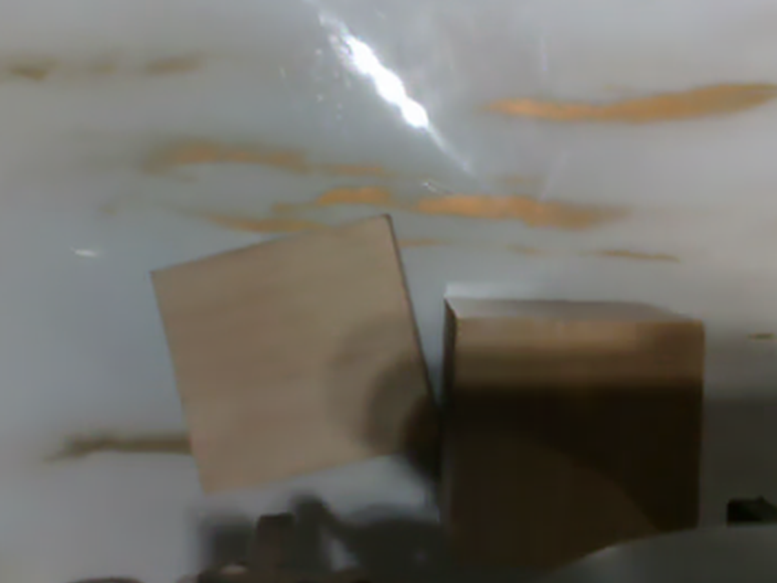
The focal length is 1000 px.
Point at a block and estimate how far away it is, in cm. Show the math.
Position in the image: (285, 312)
Opposite edges: (178, 383), (416, 327)
Size in the image = √((416 − 178)² + (383 − 327)²) = 244 px
Real size ≈ 5.0 cm
Distance from the camera = focal length × real size ÷ size in the image = 1000 × 5.0 ÷ 244 = 20.5 cm
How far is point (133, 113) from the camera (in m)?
0.251
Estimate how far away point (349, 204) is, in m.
0.248
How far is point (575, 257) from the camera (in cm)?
24.4
